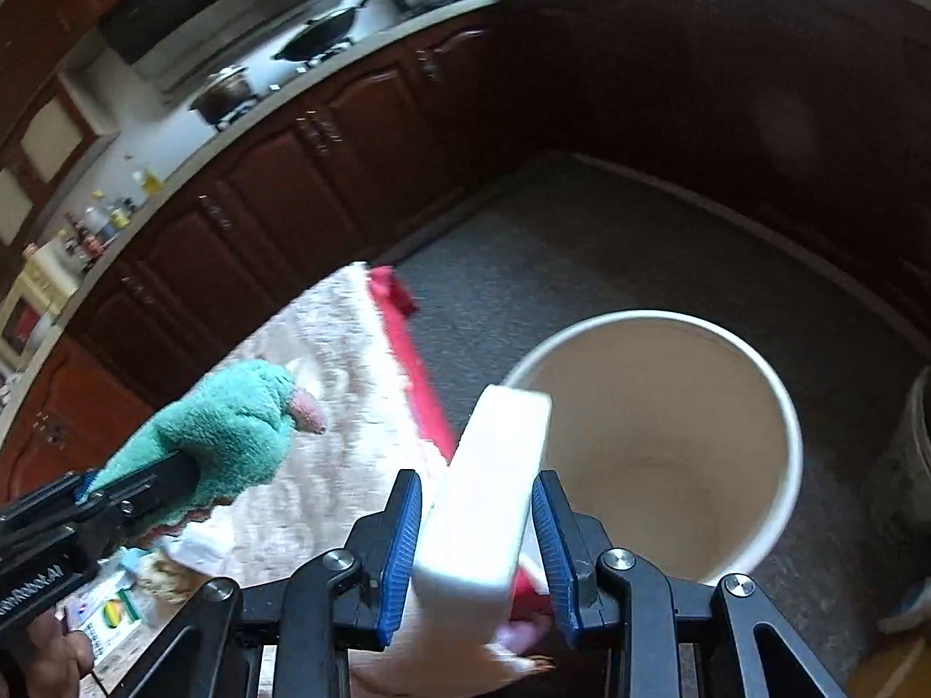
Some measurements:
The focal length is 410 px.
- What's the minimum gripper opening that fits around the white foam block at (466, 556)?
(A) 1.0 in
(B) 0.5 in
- A
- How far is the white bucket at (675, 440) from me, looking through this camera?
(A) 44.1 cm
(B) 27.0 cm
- A
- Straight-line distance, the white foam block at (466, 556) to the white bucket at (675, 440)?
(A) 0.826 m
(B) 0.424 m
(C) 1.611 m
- B
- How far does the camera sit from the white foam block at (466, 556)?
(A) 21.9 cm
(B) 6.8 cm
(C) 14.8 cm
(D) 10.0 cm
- D
